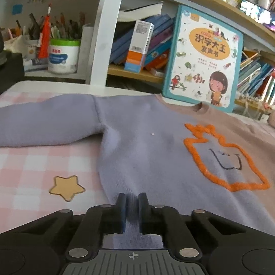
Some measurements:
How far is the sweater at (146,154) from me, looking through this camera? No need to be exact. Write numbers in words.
Twenty-three centimetres
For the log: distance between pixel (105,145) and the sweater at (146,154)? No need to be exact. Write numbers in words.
Five centimetres
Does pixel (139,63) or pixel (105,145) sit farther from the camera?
Pixel (139,63)
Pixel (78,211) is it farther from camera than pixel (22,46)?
No
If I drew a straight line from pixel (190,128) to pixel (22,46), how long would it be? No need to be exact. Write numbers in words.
Fifty-four centimetres
